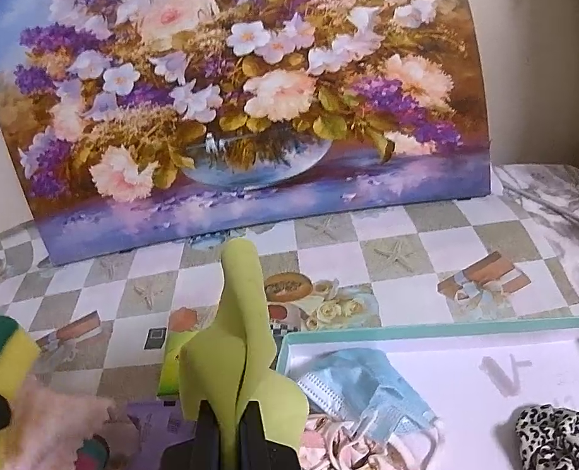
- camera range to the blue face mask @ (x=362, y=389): 0.236 m
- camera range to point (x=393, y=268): 0.376 m
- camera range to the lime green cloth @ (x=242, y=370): 0.112 m
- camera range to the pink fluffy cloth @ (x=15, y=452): 0.160 m
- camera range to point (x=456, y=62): 0.388 m
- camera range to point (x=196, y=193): 0.446 m
